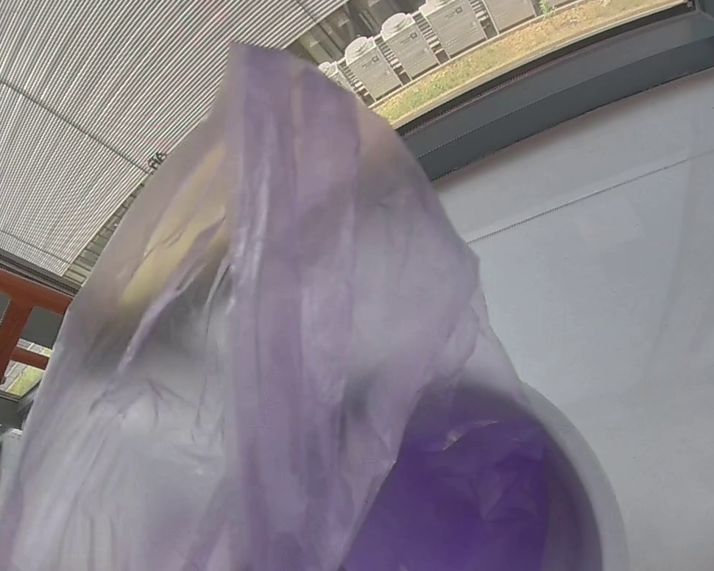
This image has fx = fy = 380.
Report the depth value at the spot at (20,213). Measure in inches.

about 25.5 inches

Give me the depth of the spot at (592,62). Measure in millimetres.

about 471 millimetres

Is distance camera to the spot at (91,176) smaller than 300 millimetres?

no

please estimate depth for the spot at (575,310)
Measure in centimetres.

about 39.6 centimetres

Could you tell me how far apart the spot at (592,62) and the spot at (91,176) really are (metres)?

about 0.848 metres

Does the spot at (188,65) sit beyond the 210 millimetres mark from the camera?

yes

